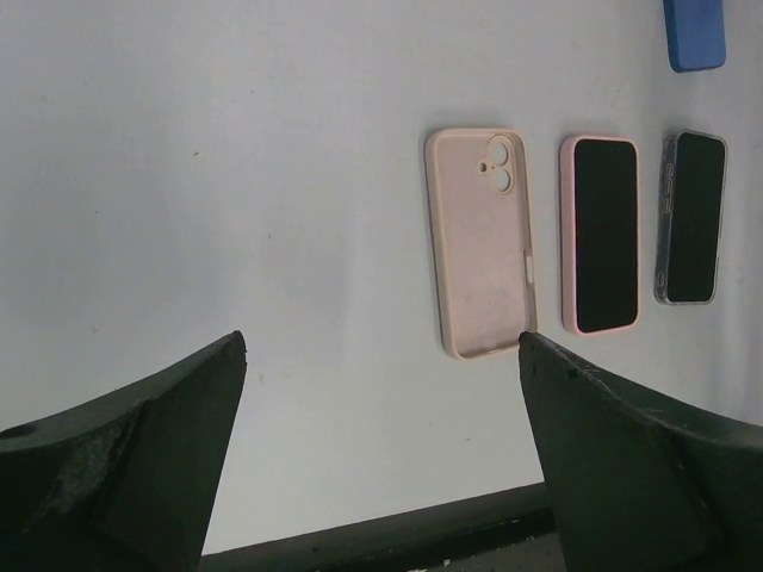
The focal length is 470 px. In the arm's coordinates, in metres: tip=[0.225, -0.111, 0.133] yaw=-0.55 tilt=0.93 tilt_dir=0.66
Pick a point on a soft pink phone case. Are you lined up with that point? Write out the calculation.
Soft pink phone case: at (568, 149)
Where the gripper would land if lowered vertically: (285, 315)
Gap right in the picture ≈ 0.205 m
Gap up in the picture ≈ 0.113 m
Picture right, in the arm's axes = (cos(yaw), sin(yaw)) = (cos(-0.55), sin(-0.55)) = (0.853, -0.523)
Picture up, in the arm's axes = (-sin(yaw), cos(yaw)) = (0.523, 0.853)
Move = gap right × picture right + gap up × picture up = 0.205 × (0.853, -0.523) + 0.113 × (0.523, 0.853) = (0.234, -0.011) m
New position = tip + move = (0.225, -0.111) + (0.234, -0.011) = (0.459, -0.122) m
Length of the move = √(0.234² + (-0.011)²) = 0.234 m
Lined up (within 0.02 m)? 0.234 ≥ 0.02, so no
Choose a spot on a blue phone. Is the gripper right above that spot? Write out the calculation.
Blue phone: at (693, 20)
Where the gripper would land if lowered vertically: (285, 315)
Gap right in the picture ≈ 0.347 m
Gap up in the picture ≈ 0.237 m
Picture right, in the arm's axes = (cos(yaw), sin(yaw)) = (cos(-0.55), sin(-0.55)) = (0.853, -0.523)
Picture up, in the arm's axes = (-sin(yaw), cos(yaw)) = (0.523, 0.853)
Move = gap right × picture right + gap up × picture up = 0.347 × (0.853, -0.523) + 0.237 × (0.523, 0.853) = (0.420, 0.021) m
New position = tip + move = (0.225, -0.111) + (0.420, 0.021) = (0.645, -0.090) m
Length of the move = √(0.420² + 0.021²) = 0.421 m
Lined up (within 0.02 m)? 0.421 ≥ 0.02, so no
